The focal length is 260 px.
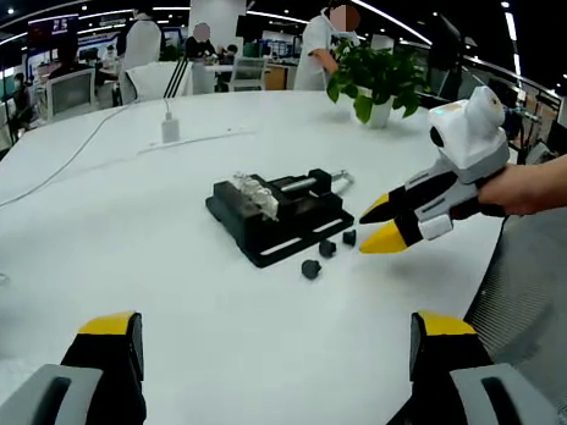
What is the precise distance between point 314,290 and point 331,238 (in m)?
0.083

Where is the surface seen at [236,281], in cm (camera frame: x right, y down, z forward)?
(-4.4, 6.5, 23.4)

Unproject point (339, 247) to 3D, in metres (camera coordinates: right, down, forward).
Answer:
(0.064, 0.040, 0.289)

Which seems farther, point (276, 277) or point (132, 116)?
point (132, 116)

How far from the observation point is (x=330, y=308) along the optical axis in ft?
0.719

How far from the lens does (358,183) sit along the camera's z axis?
1.413ft

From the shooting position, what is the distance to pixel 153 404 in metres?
0.125

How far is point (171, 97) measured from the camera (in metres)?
1.014

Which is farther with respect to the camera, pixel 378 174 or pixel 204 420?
pixel 378 174

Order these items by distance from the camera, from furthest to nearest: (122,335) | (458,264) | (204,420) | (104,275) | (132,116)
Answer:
(132,116) > (458,264) > (104,275) > (204,420) > (122,335)

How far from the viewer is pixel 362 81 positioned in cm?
70.7

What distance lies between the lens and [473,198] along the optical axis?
18.7 cm

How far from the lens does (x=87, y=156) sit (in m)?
0.434

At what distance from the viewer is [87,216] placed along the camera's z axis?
27.9 centimetres

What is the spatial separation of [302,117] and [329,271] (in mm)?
650

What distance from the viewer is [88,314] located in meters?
0.170

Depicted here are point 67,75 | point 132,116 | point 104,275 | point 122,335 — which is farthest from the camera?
point 67,75

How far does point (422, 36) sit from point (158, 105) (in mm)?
5699

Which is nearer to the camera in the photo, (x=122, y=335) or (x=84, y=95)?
(x=122, y=335)

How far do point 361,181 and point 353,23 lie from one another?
5.296 feet

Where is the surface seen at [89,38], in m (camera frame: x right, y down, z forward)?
(-4.084, -3.703, 3.365)

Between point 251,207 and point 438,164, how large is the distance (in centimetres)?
21.7

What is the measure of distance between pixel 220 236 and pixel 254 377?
0.165m
